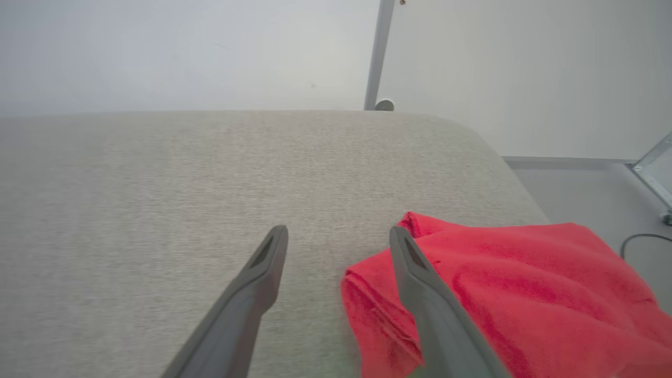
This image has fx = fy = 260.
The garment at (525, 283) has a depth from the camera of 0.133 meters.
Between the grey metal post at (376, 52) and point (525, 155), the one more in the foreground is the grey metal post at (376, 52).
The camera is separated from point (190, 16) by 0.376 meters.
